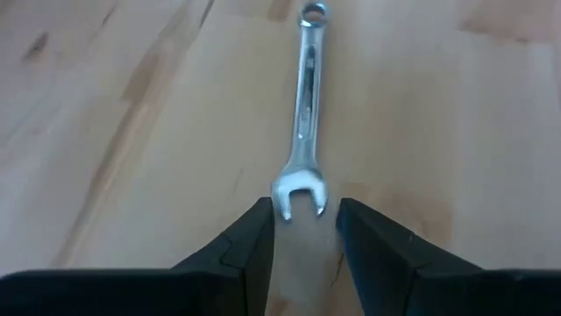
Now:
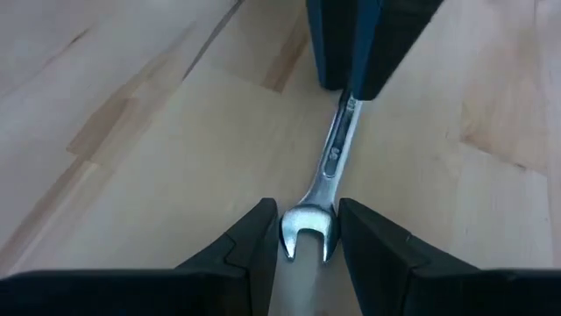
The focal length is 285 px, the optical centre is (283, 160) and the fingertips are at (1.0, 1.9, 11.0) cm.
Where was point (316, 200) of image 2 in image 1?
[301, 161]
